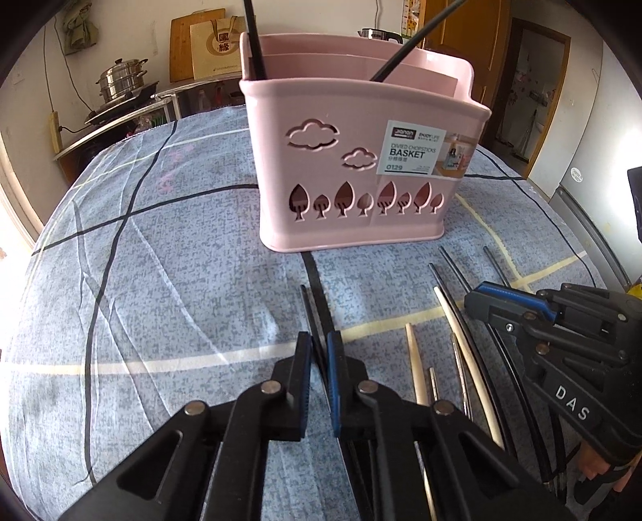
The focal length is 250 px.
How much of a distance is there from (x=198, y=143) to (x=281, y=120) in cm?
25.0

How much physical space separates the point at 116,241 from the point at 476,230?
0.32 m

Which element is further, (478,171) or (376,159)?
(478,171)

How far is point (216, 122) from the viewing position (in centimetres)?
31.9

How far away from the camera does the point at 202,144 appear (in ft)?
0.88

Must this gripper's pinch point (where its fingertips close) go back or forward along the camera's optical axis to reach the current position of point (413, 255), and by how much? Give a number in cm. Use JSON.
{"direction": "forward", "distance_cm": 3.4}

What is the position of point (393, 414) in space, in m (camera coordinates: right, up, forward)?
(0.022, -0.041, 0.063)

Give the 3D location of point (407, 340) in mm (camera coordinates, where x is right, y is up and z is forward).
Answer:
(50, -36, 127)

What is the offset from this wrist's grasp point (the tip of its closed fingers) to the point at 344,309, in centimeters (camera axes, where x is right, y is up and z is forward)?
(1.6, 1.6, 0.7)

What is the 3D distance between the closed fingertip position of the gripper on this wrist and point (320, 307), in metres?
0.02

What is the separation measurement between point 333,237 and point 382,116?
0.281ft

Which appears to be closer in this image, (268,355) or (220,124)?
(268,355)

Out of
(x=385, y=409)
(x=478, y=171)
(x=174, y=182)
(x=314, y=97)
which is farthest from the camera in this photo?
(x=478, y=171)

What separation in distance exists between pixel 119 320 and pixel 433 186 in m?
0.23

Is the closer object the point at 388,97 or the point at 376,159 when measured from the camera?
the point at 388,97

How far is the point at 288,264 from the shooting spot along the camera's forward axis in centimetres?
15.5

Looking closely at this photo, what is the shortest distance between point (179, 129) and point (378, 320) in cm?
42.7

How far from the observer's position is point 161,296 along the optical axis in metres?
0.14

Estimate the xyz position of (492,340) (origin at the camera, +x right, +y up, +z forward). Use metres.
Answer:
(0.112, -0.042, 0.126)

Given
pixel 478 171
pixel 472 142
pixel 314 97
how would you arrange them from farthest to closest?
1. pixel 478 171
2. pixel 472 142
3. pixel 314 97

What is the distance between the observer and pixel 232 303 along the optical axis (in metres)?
0.14

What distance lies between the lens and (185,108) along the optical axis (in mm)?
861

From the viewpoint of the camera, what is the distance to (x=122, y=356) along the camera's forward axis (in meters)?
0.11

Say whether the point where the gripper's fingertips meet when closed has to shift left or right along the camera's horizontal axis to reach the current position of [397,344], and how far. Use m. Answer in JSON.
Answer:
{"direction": "right", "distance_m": 0.044}

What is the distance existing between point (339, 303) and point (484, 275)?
0.12m

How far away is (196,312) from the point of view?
132 mm

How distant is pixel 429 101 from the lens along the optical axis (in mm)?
93
